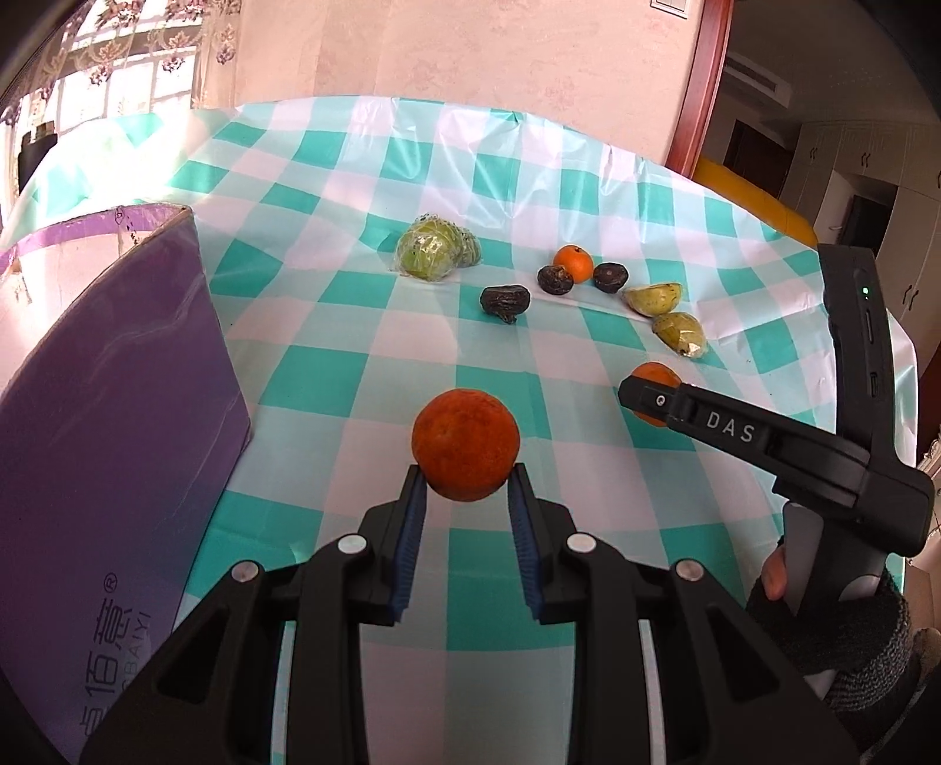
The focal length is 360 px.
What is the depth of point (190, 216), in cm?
9.0
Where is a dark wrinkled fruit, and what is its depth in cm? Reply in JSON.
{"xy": [507, 301], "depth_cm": 26.6}
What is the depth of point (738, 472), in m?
0.206
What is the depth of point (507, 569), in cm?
14.2
